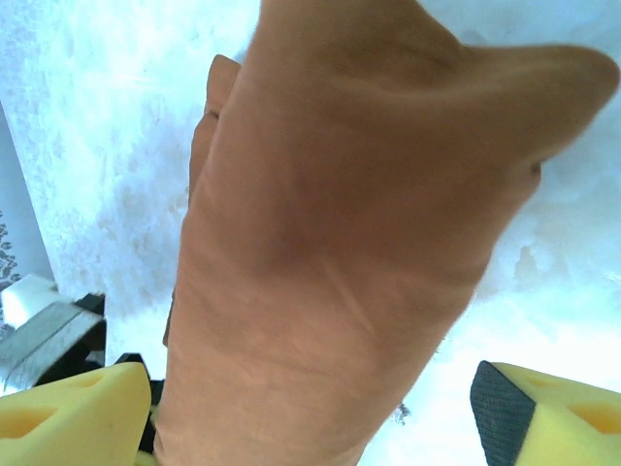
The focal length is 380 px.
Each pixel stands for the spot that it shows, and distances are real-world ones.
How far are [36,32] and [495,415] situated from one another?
2.067 ft

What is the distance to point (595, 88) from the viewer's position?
118 millimetres

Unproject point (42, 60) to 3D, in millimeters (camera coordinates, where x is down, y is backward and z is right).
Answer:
(-227, -486, -346)

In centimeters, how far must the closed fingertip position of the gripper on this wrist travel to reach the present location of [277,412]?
4.9

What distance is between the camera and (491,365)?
8.6 centimetres

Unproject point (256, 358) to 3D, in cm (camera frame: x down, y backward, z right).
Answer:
(4.1, -12.9, -1.8)

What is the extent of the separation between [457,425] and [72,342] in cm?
18.3

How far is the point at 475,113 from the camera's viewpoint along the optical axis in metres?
0.112

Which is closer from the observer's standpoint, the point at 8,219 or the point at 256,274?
the point at 256,274

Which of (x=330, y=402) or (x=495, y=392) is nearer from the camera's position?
(x=495, y=392)

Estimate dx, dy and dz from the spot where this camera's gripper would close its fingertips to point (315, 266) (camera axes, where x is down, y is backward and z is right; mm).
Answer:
(-26, -26, 1)

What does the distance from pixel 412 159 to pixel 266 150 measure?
0.043m

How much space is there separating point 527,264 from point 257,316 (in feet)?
0.367

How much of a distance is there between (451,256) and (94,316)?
0.148 m

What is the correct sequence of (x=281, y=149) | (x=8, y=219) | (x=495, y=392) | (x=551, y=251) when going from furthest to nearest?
1. (x=8, y=219)
2. (x=551, y=251)
3. (x=281, y=149)
4. (x=495, y=392)

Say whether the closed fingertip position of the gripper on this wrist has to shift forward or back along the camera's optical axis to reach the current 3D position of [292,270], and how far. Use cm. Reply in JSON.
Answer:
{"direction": "forward", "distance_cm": 2.7}

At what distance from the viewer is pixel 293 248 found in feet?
0.389

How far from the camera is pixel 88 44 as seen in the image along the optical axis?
387 millimetres

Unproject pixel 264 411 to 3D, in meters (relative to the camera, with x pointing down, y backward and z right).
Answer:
(0.062, -0.135, -0.016)

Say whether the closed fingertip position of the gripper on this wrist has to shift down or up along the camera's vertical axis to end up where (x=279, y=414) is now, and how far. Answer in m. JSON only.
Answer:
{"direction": "down", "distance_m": 0.027}

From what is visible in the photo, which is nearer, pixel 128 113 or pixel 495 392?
pixel 495 392

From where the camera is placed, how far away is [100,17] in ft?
1.176

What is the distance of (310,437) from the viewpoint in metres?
0.134

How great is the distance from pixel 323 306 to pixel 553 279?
9.8 centimetres

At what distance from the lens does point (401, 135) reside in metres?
0.111

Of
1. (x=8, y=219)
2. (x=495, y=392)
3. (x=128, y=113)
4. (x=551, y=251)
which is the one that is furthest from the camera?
(x=8, y=219)

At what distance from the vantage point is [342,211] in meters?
0.116
